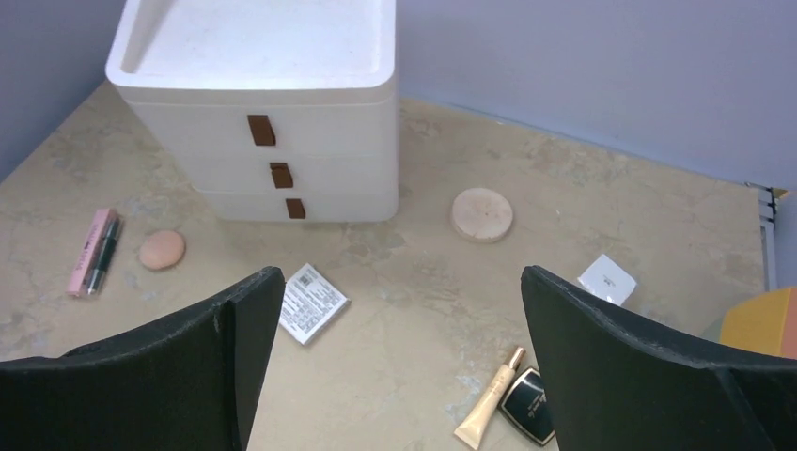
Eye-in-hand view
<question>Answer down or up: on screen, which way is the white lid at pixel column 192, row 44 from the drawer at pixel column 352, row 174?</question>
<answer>up</answer>
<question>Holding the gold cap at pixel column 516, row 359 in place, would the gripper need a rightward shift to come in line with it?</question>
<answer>Yep</answer>
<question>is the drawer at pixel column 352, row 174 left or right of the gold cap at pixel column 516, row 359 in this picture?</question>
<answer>left</answer>
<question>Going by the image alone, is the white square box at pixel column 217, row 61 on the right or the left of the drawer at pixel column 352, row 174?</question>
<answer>left</answer>
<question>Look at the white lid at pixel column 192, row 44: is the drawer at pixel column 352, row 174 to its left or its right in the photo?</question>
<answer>right</answer>
